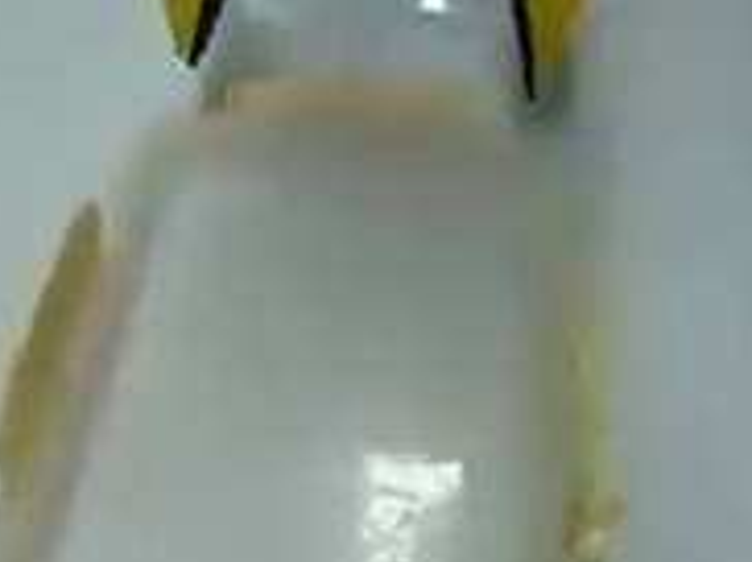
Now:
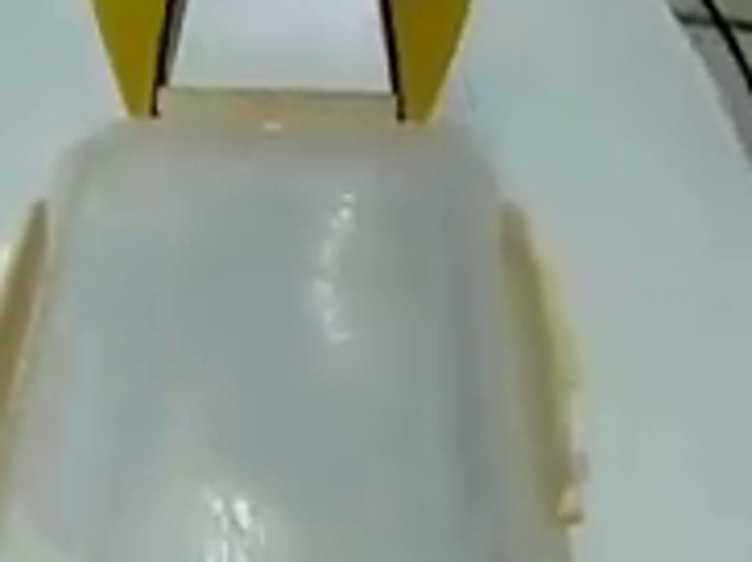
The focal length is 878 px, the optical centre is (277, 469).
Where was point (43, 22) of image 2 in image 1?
out of view
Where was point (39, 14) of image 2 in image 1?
out of view
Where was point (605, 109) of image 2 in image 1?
out of view
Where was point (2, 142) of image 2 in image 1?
out of view
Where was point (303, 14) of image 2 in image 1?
out of view
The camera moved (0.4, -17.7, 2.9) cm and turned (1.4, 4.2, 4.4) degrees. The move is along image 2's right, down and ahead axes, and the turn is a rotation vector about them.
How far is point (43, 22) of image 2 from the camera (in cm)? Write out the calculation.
Same point in image 1: out of view, so can't triangulate
Estimated depth ≈ 40.0 cm
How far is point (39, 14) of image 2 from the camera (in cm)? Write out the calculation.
Same point in image 1: out of view, so can't triangulate
Estimated depth ≈ 40.5 cm
